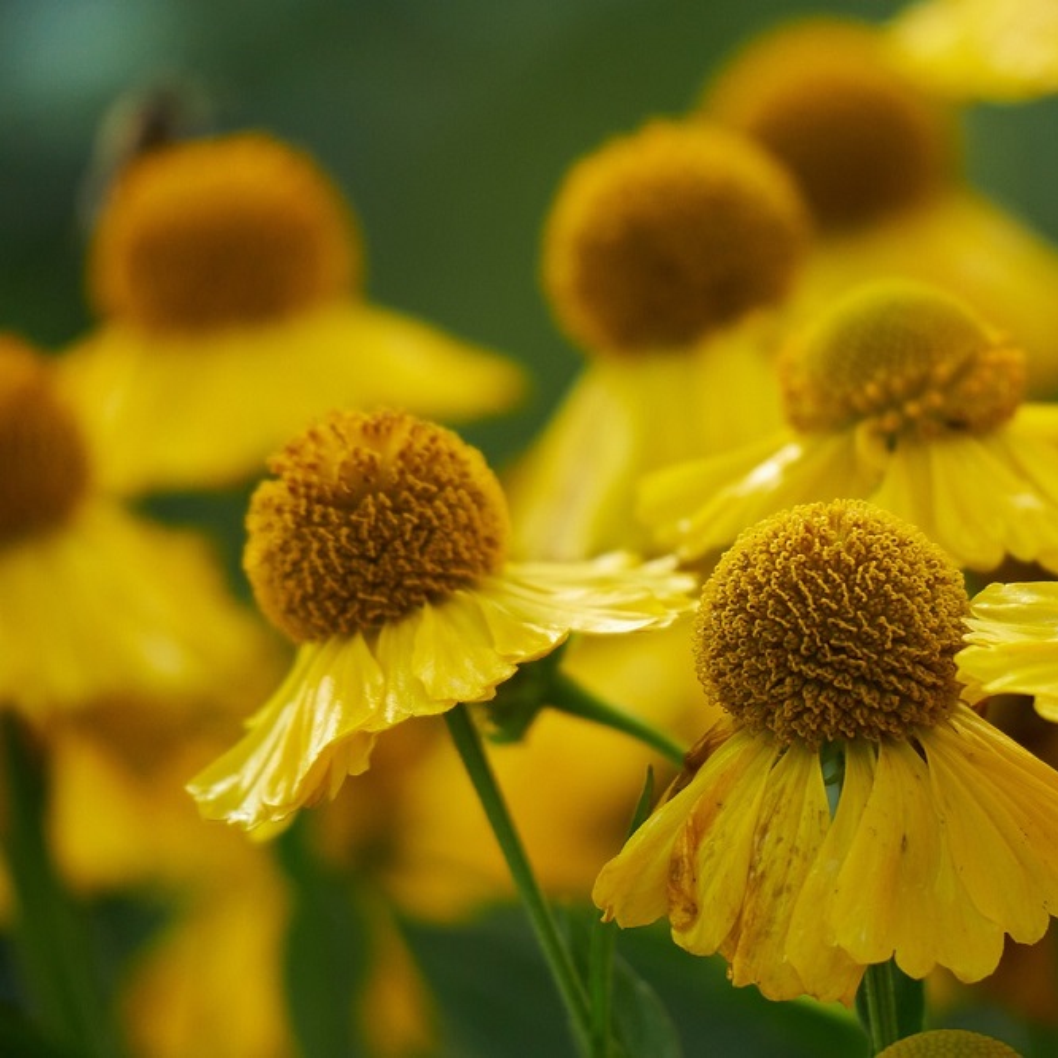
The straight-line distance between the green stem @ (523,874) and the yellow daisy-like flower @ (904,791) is 0.03 meters.
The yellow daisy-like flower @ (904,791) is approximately 0.03 meters in width.
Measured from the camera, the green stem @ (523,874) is 0.22 meters away.
